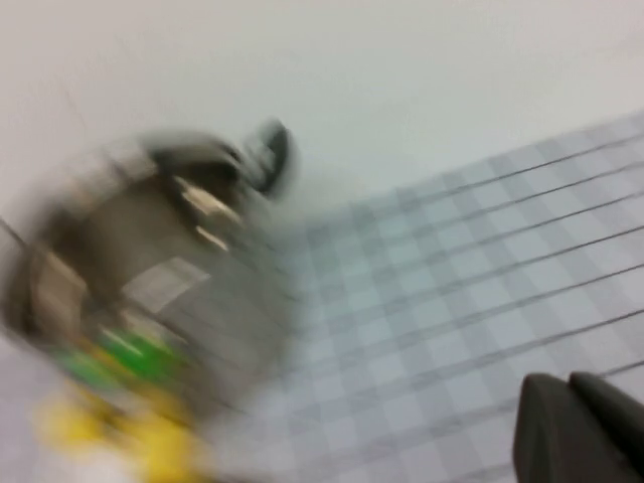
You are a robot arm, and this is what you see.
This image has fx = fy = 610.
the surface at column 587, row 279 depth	46.1 cm.
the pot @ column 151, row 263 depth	41.4 cm.
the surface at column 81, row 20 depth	49.0 cm.
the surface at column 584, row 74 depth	58.3 cm.
